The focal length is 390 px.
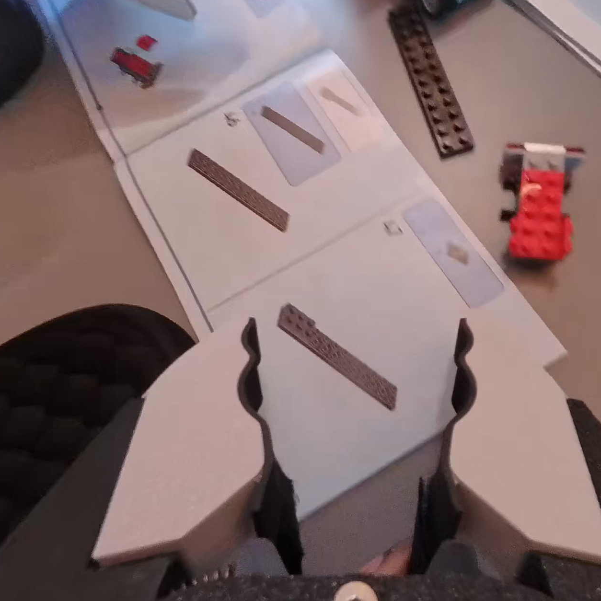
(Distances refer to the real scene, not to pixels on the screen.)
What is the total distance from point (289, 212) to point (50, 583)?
0.157m

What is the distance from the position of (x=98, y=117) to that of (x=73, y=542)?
0.233 m

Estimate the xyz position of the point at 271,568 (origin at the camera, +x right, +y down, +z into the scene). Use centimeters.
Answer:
(-0.4, 4.0, 5.5)

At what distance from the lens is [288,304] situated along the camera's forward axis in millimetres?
172

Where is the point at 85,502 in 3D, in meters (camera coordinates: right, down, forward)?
(-0.036, 0.035, 0.070)

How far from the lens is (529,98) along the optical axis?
0.592ft

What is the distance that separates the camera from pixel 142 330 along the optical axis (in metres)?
0.167

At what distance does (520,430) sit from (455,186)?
0.130 metres

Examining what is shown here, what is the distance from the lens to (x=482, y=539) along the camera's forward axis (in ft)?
0.196

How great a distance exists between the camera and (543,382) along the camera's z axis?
8.6 cm

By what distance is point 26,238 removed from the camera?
22.1 cm

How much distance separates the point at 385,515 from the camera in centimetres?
13.1

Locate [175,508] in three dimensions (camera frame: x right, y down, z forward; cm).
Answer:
(-2.1, 3.6, 6.7)

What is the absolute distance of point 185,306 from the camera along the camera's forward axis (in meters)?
0.184

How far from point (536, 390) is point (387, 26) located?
0.214 meters

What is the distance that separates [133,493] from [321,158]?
16.7 cm

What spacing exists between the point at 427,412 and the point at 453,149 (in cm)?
12.1

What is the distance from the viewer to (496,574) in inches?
2.32
